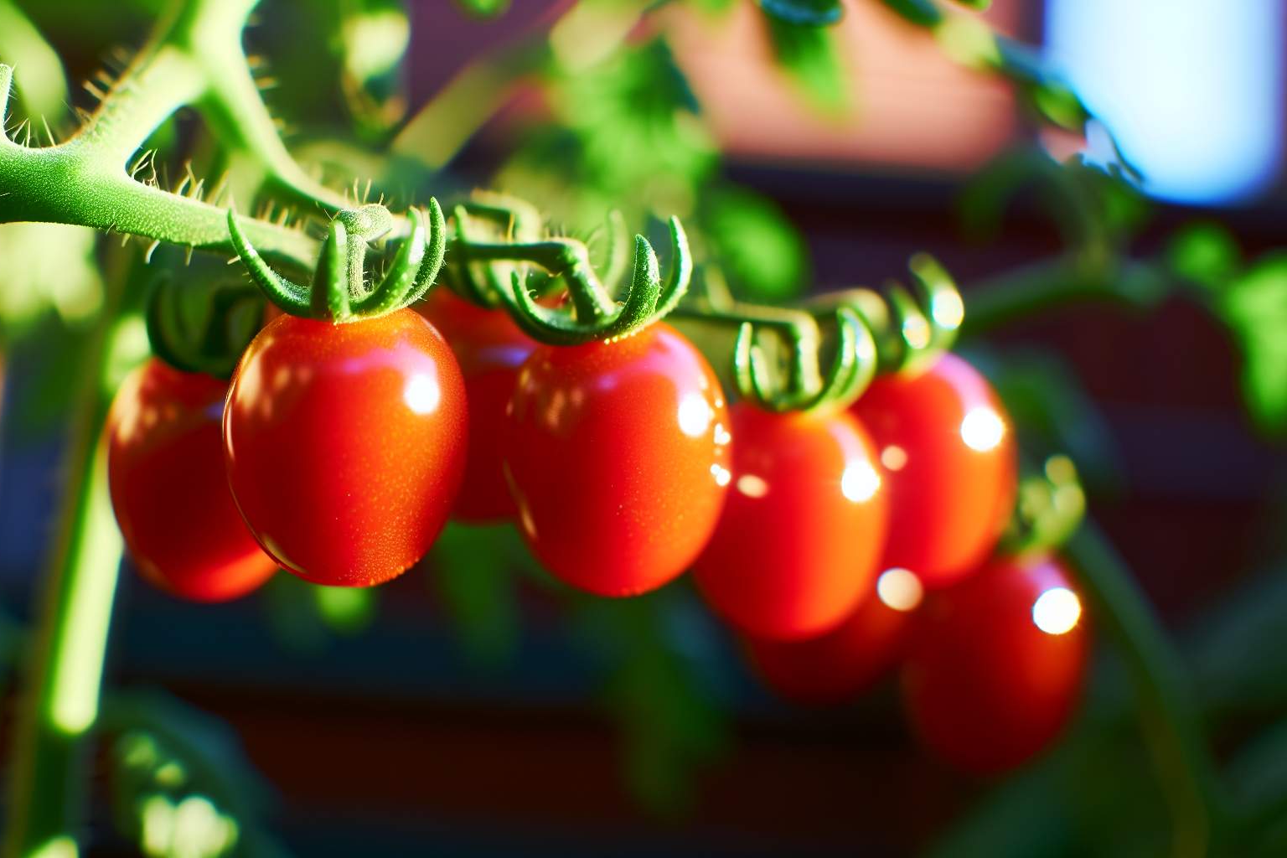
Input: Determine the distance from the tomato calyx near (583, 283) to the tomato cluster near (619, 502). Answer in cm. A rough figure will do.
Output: 3 cm
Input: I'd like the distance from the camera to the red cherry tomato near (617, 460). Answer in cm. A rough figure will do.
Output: 20 cm
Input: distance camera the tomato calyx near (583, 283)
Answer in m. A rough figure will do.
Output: 0.19 m
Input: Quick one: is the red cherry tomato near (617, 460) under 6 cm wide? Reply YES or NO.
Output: YES
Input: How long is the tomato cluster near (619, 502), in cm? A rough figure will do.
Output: 12 cm
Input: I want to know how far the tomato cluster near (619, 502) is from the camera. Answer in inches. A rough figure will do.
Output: 8 in
